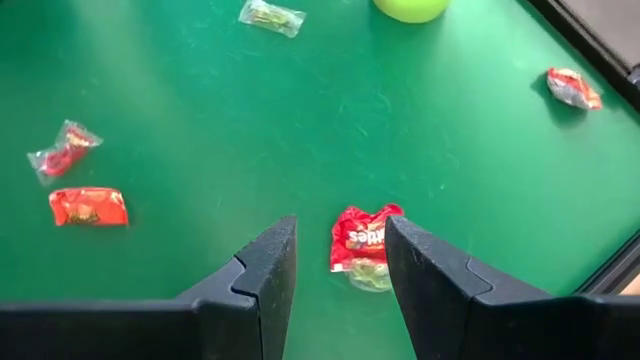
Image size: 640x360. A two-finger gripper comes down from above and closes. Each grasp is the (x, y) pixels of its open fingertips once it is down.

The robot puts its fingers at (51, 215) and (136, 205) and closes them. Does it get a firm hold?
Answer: Yes

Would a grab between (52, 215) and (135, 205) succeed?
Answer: Yes

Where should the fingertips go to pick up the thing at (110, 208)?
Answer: [[90, 235], [99, 179]]

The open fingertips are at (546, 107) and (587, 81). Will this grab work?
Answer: Yes

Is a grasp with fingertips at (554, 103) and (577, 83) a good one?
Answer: Yes

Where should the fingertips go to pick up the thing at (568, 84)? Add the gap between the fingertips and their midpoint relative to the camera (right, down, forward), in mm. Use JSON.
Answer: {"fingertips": [[541, 68], [593, 117]], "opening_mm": 86, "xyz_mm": [313, -107, 404]}

